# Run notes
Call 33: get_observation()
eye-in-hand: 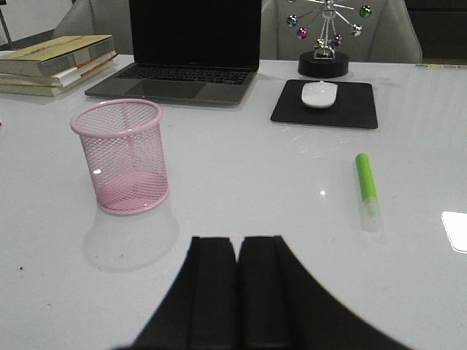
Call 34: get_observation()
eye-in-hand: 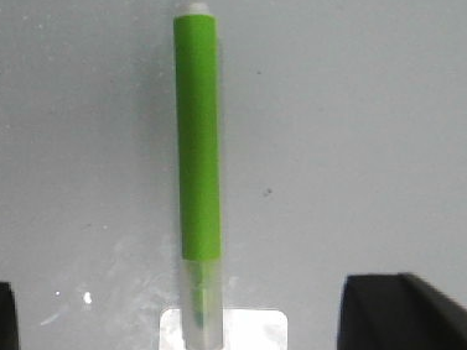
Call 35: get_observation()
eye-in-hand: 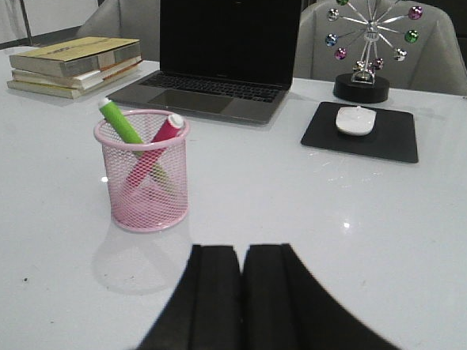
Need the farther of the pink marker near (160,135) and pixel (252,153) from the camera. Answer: pixel (252,153)
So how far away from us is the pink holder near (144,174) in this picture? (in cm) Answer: approx. 35.7cm
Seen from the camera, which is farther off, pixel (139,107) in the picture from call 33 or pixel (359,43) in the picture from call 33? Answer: pixel (359,43) in the picture from call 33
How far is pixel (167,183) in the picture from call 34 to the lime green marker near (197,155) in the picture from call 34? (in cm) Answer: approx. 2.1cm
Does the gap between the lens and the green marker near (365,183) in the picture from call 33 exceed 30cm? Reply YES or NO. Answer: YES
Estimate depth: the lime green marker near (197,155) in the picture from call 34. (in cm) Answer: approx. 22.6cm
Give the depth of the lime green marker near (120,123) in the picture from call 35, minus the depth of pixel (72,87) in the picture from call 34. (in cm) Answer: 15.2cm
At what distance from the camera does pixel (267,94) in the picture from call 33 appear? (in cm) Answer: approx. 67.4cm
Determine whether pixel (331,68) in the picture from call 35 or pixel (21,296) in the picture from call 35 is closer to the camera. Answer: pixel (21,296) in the picture from call 35
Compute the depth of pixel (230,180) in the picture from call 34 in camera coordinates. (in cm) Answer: approx. 24.4cm
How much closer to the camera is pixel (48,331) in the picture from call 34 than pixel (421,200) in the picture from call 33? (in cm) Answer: 16.0cm
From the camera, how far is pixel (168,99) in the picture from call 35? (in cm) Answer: approx. 70.3cm
